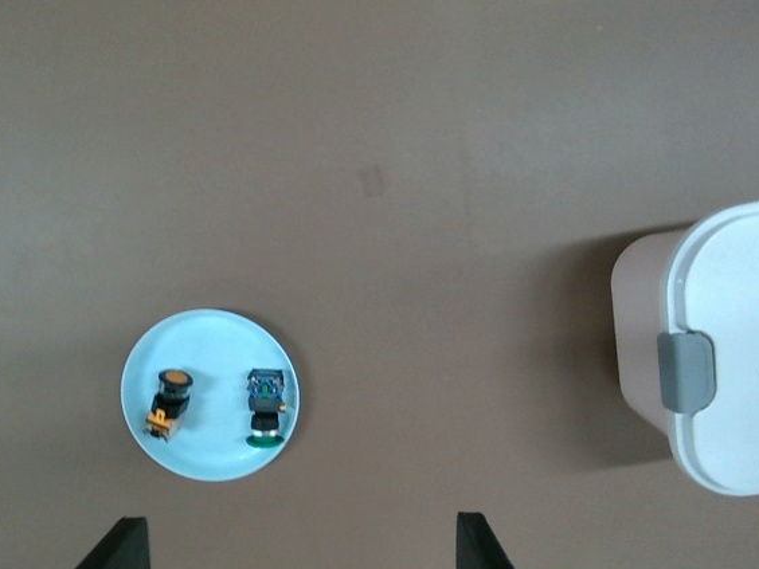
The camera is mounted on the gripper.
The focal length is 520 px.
The TCP, moving up or down in the tool frame to center on the plate at pixel [216, 345], needs to go 10 millimeters up.
The left/right gap between the gripper fingers and the plate at pixel [216, 345] measures 118 millimeters left.
Looking down the gripper's axis, the fingertips are behind the plate at pixel [216, 345] by 381 millimeters.
